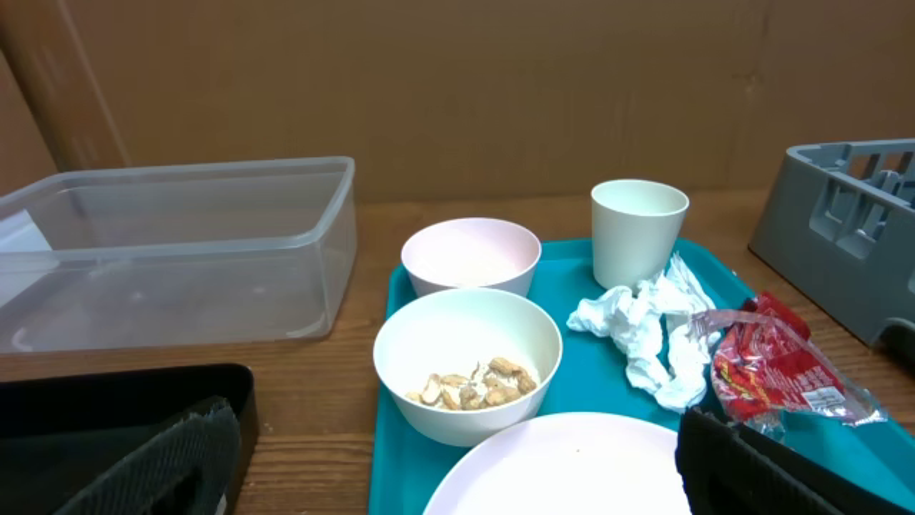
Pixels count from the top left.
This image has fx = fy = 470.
1. Say whether the teal tray at x=865, y=452 is left of the gripper.
nope
2. What's the along-axis gap between the gripper tips and the bowl at x=465, y=326? Reply in plain English.
Approx. 205 mm.
3. From the jaws, how far left or right is the bowl at x=465, y=326? Reply in plain English.
4 mm right, more or less.
4. Is the target, the cup at x=636, y=245, left or right of where the fingers are? Reply in plain English.
For the cup at x=636, y=245, it's right.
